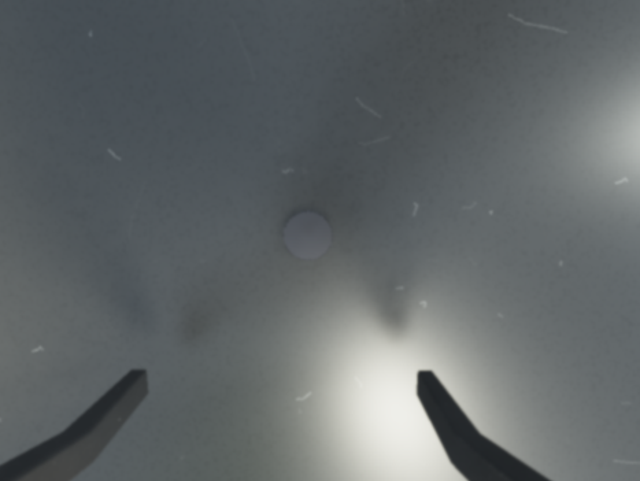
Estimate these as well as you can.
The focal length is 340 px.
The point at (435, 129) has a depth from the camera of 124 mm.
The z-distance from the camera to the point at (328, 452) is 139 mm.
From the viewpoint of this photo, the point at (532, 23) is 120 mm away.
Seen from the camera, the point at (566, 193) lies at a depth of 127 mm.
